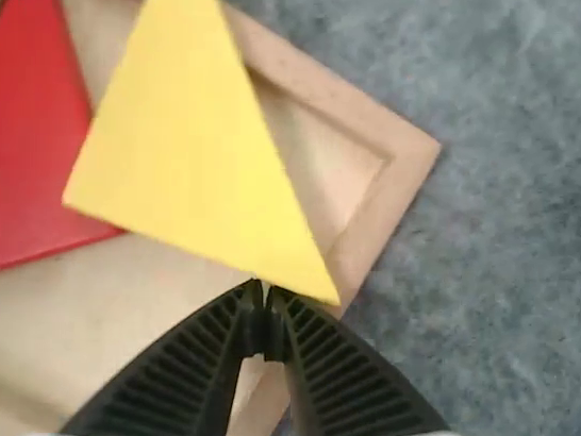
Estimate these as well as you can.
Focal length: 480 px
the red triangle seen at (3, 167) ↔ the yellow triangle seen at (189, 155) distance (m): 0.05
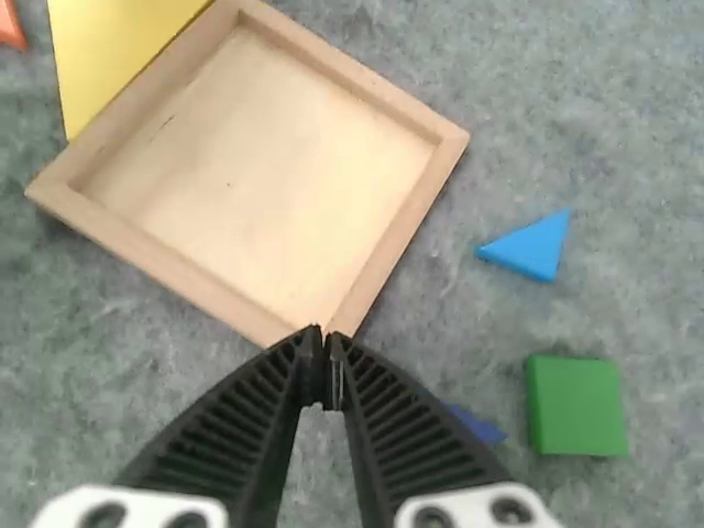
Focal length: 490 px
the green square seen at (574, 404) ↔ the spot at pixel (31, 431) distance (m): 0.18
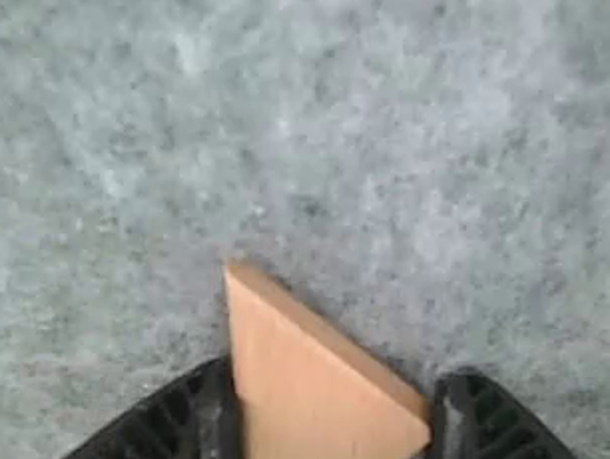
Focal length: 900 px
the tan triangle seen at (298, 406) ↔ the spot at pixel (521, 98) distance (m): 0.05
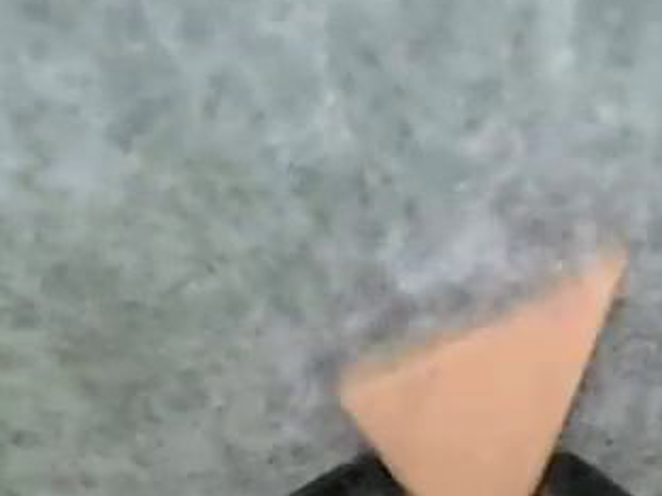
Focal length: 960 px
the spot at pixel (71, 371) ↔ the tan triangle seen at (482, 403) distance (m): 0.05
